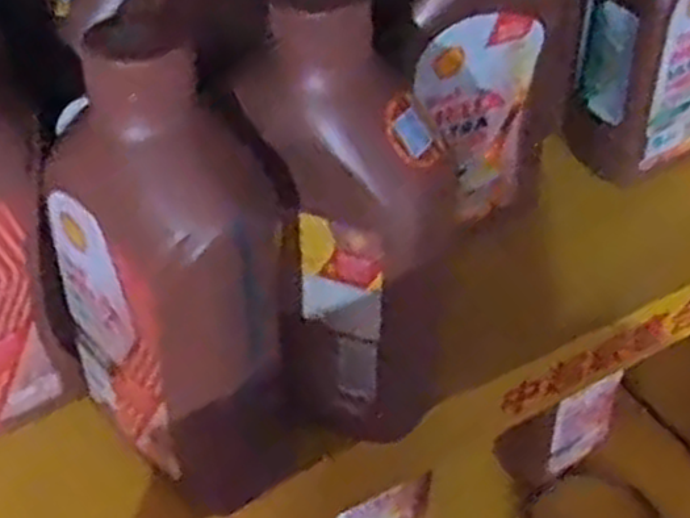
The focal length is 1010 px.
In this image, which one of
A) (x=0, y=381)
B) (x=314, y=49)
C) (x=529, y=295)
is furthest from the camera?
(x=529, y=295)

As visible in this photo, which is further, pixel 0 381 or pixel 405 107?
pixel 0 381

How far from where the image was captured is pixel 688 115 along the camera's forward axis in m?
0.649

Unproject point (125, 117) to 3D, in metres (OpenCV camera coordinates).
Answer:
(-0.080, -0.051, 0.369)

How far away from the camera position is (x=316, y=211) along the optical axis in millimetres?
424

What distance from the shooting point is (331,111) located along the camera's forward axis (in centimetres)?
40.7

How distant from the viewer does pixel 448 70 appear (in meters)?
0.550

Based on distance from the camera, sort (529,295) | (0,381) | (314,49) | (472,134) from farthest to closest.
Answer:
1. (529,295)
2. (472,134)
3. (0,381)
4. (314,49)

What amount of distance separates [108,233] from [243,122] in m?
0.070

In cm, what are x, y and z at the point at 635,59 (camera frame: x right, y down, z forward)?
(17.5, -11.9, 61.8)

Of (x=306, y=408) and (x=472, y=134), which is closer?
(x=306, y=408)

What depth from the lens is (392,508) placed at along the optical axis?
83.9cm

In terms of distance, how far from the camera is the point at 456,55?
1.787 feet

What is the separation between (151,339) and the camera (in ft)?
1.363

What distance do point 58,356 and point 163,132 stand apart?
174 mm

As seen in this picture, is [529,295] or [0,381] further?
[529,295]

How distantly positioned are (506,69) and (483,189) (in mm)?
80

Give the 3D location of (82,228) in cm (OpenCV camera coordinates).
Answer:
(-10.9, -1.2, 41.9)

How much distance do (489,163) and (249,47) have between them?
0.753ft

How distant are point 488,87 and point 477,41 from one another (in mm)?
33

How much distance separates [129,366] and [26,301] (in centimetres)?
6.3

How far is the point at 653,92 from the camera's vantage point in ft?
2.060

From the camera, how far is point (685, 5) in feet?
1.935
